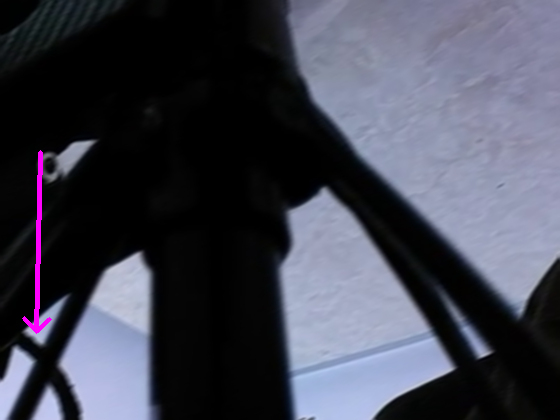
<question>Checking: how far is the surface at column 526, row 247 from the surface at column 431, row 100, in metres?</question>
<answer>roughly 0.20 m</answer>
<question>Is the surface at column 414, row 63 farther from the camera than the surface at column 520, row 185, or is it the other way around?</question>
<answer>The surface at column 520, row 185 is further away.</answer>
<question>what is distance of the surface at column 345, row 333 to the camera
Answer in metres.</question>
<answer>I'd say 0.68 m.</answer>
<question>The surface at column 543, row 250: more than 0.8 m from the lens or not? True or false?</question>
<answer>False</answer>
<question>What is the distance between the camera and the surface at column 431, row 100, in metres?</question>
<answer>Its depth is about 0.40 m.</answer>
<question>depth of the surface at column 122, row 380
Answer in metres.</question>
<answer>Its depth is about 0.80 m.</answer>
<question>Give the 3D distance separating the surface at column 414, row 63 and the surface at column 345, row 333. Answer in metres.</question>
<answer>Roughly 0.40 m.</answer>
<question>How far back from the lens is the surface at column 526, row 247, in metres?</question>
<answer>0.50 m or so.</answer>
